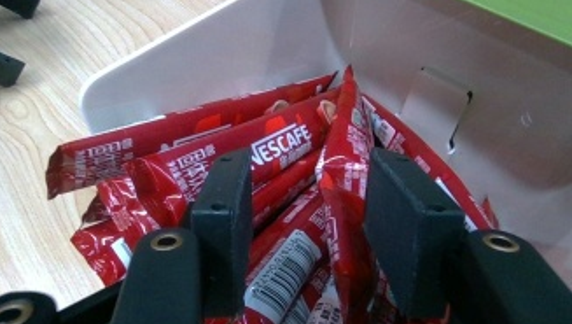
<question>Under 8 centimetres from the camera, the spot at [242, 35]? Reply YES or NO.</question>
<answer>NO.</answer>
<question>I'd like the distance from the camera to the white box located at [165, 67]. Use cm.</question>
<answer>13.4 centimetres.</answer>
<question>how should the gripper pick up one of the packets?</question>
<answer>pinch a single packet gently across its narrow sides and lift it slowly so it doesn't tear or drag the others along.</answer>
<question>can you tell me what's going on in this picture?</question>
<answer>a black gripper is reaching into a white container full of red nescafe sachets, on a light wood surface.</answer>
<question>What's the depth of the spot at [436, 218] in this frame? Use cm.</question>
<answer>6.7 centimetres.</answer>
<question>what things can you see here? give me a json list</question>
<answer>["red nescafe sachets", "white container", "black gripper fingers", "light wood surface", "green edge"]</answer>
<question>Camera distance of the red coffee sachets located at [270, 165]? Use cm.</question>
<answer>13.8 centimetres.</answer>
